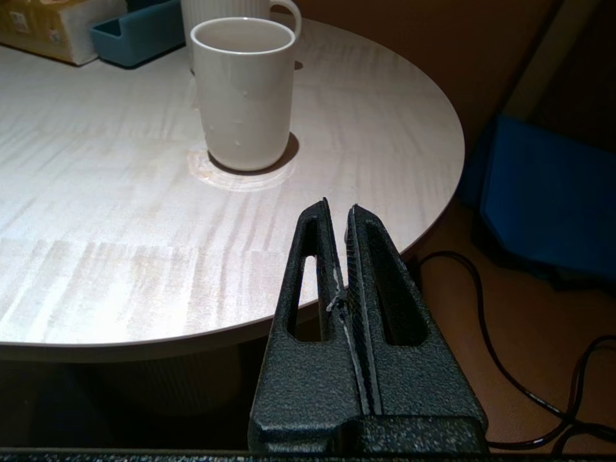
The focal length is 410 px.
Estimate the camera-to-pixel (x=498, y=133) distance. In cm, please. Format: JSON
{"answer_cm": 67}
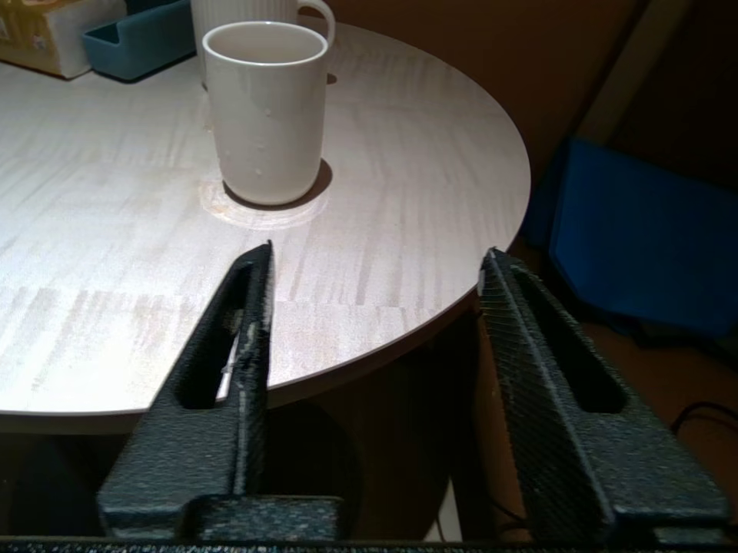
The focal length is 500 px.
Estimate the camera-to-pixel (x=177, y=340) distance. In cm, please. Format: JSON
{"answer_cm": 25}
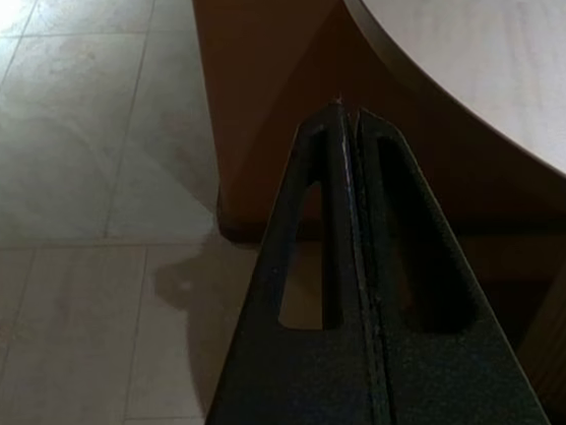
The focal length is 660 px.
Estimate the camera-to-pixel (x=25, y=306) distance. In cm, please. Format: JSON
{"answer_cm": 103}
